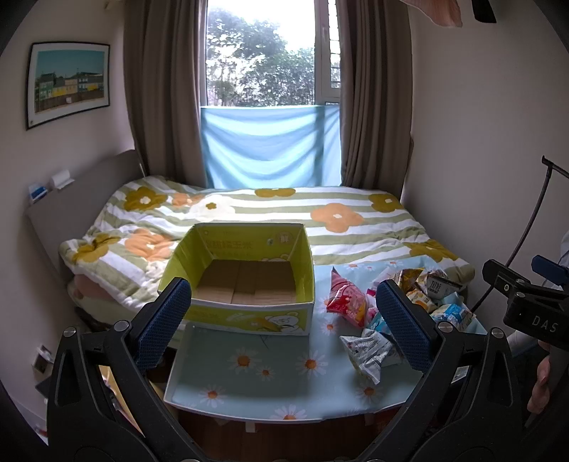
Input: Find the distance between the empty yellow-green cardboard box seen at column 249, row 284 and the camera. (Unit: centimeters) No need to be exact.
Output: The depth is 53 centimeters.
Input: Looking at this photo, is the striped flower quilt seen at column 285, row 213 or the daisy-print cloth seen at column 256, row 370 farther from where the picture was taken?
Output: The striped flower quilt is further.
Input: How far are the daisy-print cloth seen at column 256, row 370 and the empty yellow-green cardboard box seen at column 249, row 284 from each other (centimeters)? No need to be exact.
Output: Roughly 23 centimeters.
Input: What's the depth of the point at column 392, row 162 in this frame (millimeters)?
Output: Its depth is about 1456 millimeters.
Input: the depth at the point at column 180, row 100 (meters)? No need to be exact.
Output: 1.24 meters from the camera.
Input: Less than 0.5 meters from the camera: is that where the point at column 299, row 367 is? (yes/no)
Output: Yes.
